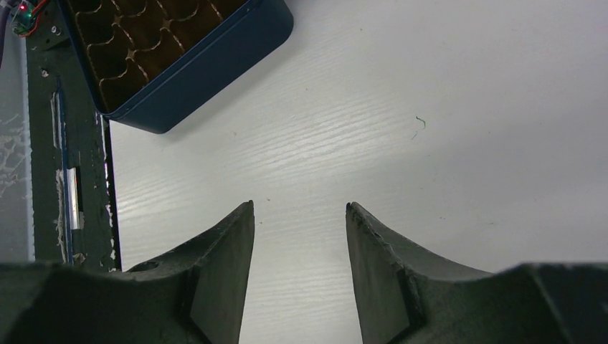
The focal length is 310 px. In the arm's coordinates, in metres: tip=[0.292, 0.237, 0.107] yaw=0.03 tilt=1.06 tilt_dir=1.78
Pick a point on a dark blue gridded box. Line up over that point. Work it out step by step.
Dark blue gridded box: pixel (165, 50)
Where the gripper would land: (339, 212)
Gap right in the picture ≈ -0.149 m
Gap up in the picture ≈ 0.144 m
Picture right, in the arm's axes = (cos(yaw), sin(yaw)) = (cos(0.03), sin(0.03)) = (1.000, 0.030)
Picture up, in the arm's axes = (-sin(yaw), cos(yaw)) = (-0.030, 1.000)
Move = gap right · picture right + gap up · picture up = -0.149 · (1.000, 0.030) + 0.144 · (-0.030, 1.000) = (-0.153, 0.140) m
New position = tip + move = (0.292, 0.237) + (-0.153, 0.140) = (0.139, 0.377) m
Length of the move = √((-0.153)² + 0.140²) = 0.207 m
Lined up before the move (within 0.02 m)? 0.207 ≥ 0.02, so no
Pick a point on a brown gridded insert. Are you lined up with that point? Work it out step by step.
Brown gridded insert: pixel (138, 32)
Where the gripper would land: (339, 212)
Gap right in the picture ≈ -0.182 m
Gap up in the picture ≈ 0.167 m
Picture right, in the arm's axes = (cos(yaw), sin(yaw)) = (cos(0.03), sin(0.03)) = (1.000, 0.030)
Picture up, in the arm's axes = (-sin(yaw), cos(yaw)) = (-0.030, 1.000)
Move = gap right · picture right + gap up · picture up = -0.182 · (1.000, 0.030) + 0.167 · (-0.030, 1.000) = (-0.187, 0.162) m
New position = tip + move = (0.292, 0.237) + (-0.187, 0.162) = (0.105, 0.399) m
Length of the move = √((-0.187)² + 0.162²) = 0.247 m
Lined up (within 0.02 m)? 0.247 ≥ 0.02, so no
